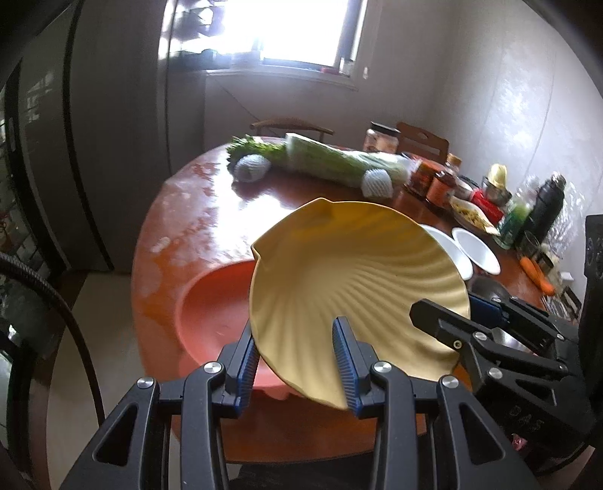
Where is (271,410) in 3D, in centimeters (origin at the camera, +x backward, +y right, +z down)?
(-16.0, -2.3, 11.9)

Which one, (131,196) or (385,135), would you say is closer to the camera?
(385,135)

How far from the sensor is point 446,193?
0.446 meters

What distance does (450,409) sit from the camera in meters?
0.051

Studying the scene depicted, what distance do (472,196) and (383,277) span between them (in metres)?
0.651

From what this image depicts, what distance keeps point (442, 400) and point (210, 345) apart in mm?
176

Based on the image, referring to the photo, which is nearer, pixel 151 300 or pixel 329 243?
pixel 329 243

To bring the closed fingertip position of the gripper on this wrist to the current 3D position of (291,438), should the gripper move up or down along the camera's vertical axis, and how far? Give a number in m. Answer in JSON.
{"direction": "down", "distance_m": 0.103}

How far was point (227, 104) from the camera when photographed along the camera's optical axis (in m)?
1.076

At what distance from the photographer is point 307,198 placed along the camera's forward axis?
41.2 cm

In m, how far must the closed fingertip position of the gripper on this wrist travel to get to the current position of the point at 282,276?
0.031

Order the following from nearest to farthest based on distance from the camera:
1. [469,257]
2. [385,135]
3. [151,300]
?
[151,300], [469,257], [385,135]

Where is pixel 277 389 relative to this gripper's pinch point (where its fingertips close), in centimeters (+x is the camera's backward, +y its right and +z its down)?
(-1.8, -1.6, 5.6)

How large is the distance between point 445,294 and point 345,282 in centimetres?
7.5

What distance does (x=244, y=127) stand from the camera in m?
1.200

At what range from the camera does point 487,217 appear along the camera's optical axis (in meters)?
0.513

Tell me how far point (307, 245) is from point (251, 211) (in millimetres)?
221

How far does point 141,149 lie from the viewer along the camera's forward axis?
0.630 m

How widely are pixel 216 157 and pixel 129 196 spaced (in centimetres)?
56.7

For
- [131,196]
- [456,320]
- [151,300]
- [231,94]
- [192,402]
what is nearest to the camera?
[192,402]

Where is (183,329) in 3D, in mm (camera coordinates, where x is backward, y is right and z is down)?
(-168, -96, 55)

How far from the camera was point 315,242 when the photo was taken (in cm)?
16.4

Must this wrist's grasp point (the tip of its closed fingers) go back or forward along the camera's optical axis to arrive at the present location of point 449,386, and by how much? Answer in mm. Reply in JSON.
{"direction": "back", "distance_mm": 70}

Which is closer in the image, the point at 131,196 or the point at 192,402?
the point at 192,402

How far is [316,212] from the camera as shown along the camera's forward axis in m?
0.164

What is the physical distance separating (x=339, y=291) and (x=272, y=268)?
0.047 metres

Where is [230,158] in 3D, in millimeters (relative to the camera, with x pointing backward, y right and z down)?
(-456, -151, -232)
